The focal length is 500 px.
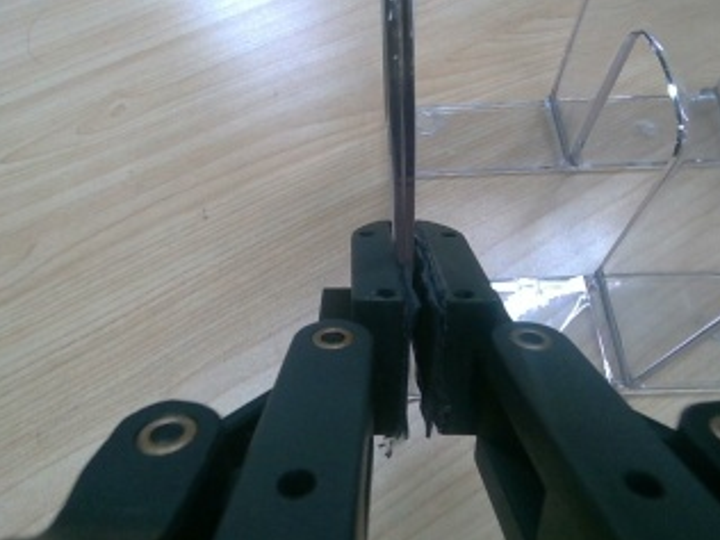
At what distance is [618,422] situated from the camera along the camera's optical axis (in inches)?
2.33

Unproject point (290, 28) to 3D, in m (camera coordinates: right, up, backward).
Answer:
(-0.039, 0.137, -0.282)

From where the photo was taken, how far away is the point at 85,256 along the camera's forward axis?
218 mm

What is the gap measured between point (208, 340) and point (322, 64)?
0.160 meters

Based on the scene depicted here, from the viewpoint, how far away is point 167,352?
0.638 feet

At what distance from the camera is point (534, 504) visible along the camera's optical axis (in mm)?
69

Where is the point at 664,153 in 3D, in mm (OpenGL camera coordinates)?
(139, 53, -222)

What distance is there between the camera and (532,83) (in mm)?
249

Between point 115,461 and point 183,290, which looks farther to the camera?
point 183,290

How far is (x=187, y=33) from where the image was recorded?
287 mm

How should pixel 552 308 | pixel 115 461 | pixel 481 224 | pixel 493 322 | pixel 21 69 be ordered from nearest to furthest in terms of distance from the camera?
pixel 115 461 < pixel 493 322 < pixel 552 308 < pixel 481 224 < pixel 21 69

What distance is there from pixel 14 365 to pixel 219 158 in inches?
4.81

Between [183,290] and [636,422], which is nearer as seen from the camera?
[636,422]

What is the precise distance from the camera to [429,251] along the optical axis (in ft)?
0.333

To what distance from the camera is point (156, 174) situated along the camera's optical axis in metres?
0.238

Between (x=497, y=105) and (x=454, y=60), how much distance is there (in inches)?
1.54

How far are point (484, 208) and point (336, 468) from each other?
177 millimetres

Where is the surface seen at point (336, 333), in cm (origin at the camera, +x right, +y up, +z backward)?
(-0.4, -1.0, -8.1)

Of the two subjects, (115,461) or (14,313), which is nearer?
(115,461)

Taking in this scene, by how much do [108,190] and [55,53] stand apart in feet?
0.376

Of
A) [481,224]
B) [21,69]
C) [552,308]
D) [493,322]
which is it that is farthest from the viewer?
[21,69]

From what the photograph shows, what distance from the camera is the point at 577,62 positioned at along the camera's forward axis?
253mm

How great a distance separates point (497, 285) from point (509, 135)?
0.265 feet
